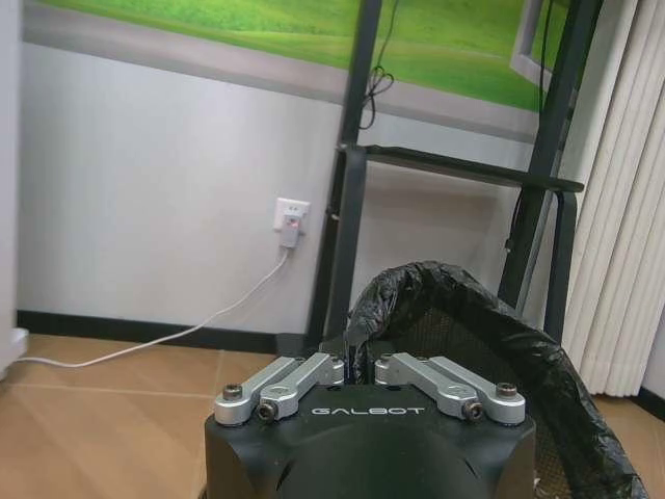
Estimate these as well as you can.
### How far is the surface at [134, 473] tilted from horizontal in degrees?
0

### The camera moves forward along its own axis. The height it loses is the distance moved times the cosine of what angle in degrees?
79

